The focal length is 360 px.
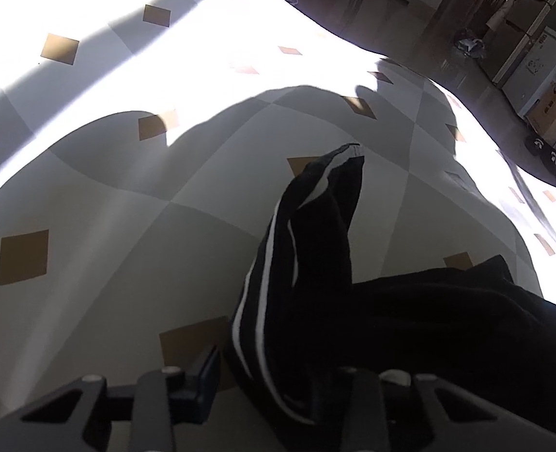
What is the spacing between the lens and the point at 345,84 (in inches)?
19.55

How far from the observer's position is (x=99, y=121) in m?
0.332

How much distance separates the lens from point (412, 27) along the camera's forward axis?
2.932 meters

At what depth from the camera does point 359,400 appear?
0.080 m

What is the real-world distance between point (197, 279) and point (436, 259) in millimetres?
216

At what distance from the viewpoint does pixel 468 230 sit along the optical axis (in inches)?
14.05

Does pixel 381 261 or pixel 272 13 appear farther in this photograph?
pixel 272 13

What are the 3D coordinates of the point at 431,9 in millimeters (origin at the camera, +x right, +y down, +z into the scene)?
(1995, -2865, 3779)

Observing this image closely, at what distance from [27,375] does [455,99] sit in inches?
35.65

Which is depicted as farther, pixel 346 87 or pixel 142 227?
pixel 346 87

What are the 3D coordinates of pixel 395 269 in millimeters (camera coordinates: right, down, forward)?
(97, 34, 285)

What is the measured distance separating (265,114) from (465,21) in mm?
4649

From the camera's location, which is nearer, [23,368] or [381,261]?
[23,368]

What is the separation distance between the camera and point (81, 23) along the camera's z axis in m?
0.362

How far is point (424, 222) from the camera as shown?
0.335 metres

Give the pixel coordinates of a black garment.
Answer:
(347, 286)

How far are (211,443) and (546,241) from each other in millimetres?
551

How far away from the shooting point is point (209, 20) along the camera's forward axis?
521 mm
